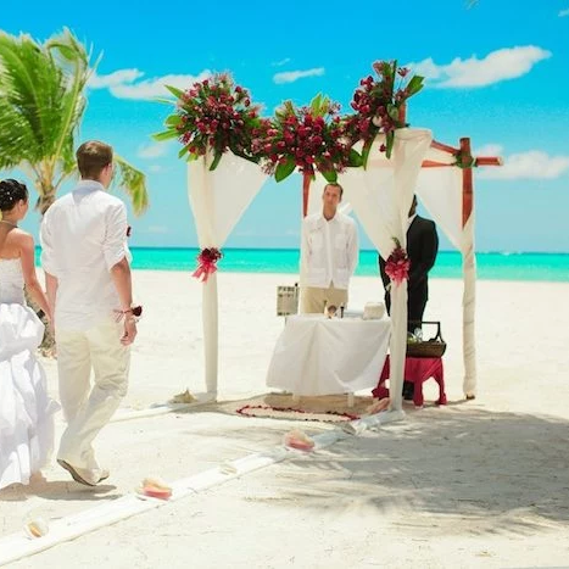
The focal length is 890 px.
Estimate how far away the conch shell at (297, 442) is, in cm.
653.3
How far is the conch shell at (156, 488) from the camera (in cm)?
500.0
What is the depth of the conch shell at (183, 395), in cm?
864.1
